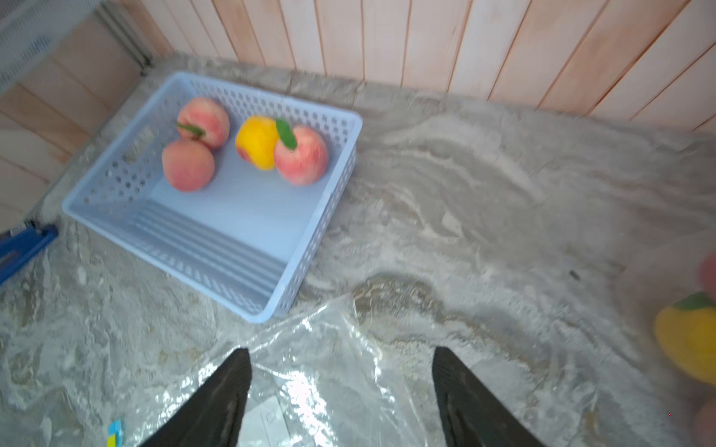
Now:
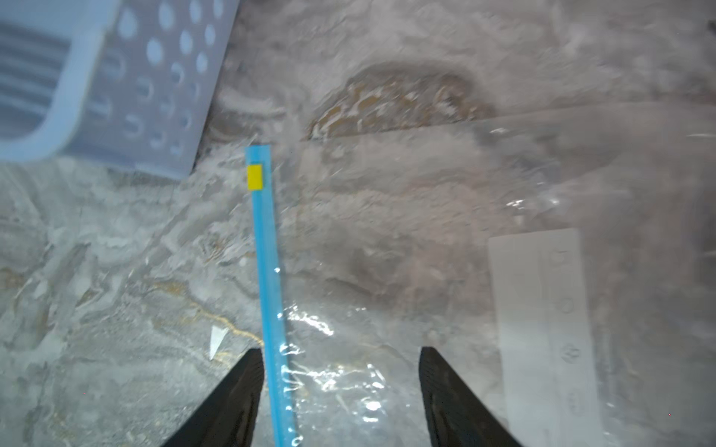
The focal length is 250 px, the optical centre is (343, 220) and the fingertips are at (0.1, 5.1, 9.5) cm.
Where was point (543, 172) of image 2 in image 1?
[472, 344]
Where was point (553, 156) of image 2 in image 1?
[477, 335]
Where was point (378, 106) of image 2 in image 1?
[381, 293]
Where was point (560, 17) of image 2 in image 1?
[479, 259]
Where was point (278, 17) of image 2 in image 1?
[338, 244]
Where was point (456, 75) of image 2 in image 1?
[423, 282]
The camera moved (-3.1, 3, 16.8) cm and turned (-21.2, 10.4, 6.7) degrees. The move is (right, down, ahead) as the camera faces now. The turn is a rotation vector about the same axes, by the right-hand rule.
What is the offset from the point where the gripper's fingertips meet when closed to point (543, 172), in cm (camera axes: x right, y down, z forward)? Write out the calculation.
In image 1: (472, 344)
Lens distortion: small
Without the rotation = (472, 344) rotated by (21.2, -10.4, -6.7) degrees = (416, 227)
Shift in x = 416 - 543 = -127 px
Pixels from centre = 416 - 343 = 73 px
Depth = (focal length * move right - pixels from centre * move ahead) / shift = (250 * (-3.1) - 73 * 16.8) / (-127) = (-775 - 1226.4) / (-127) = -2001.4 / (-127) = 15.8 cm
Right of the camera ~ 12.7 cm
Down from the camera ~ -2.8 cm
From the fingertips = (right, down, depth) - fingertips = (12.7, -2.8, 15.8) - (0.1, 5.1, 9.5) = (12.6, -7.9, 6.3) cm
If I closed now, would that point be between the fingertips? no
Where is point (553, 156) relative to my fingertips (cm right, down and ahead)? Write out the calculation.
In image 1: (477, 335)
Lens distortion: small
Without the rotation = (477, 335) rotated by (21.2, -10.4, -6.7) degrees = (421, 220)
Shift in x = 421 - 553 = -132 px
Pixels from centre = 421 - 343 = 78 px
Depth = (focal length * move right - pixels from centre * move ahead) / shift = (250 * (-3.1) - 78 * 16.8) / (-132) = (-775 - 1310.4) / (-132) = -2085.4 / (-132) = 15.8 cm
Right of the camera ~ 13.3 cm
Down from the camera ~ -3.8 cm
From the fingertips = (right, down, depth) - fingertips = (13.3, -3.8, 15.8) - (0.1, 5.1, 9.5) = (13.2, -8.9, 6.3) cm
If I closed now, would that point be between the fingertips? no
